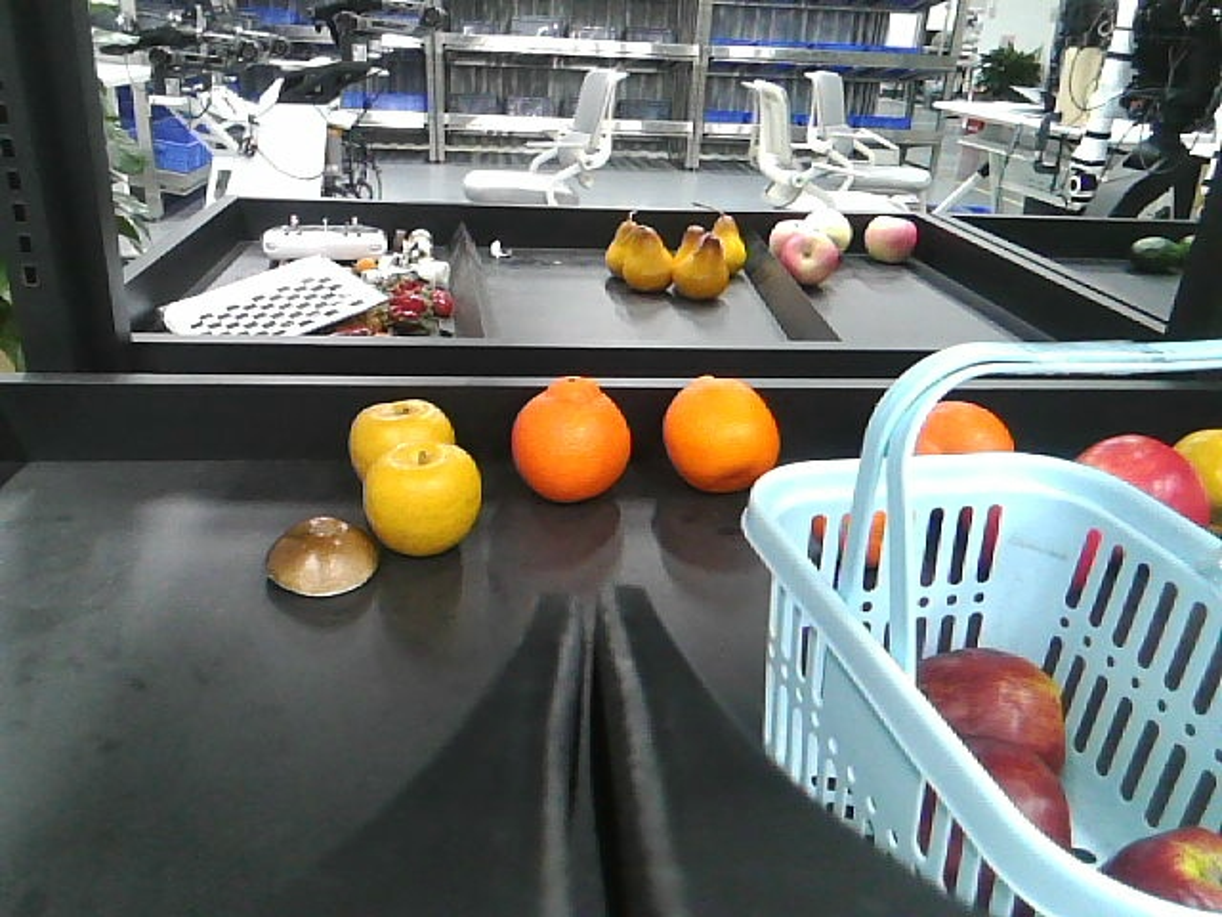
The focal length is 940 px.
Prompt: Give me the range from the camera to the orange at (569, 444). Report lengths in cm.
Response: That's 70.5 centimetres.

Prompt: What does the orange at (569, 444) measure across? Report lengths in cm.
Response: It's about 9.0 centimetres across.

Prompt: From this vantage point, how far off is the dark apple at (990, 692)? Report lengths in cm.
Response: The depth is 44.2 centimetres.

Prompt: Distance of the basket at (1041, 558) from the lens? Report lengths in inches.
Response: Its depth is about 19.3 inches.

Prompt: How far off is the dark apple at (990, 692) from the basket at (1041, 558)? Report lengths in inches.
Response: Close to 3.4 inches.

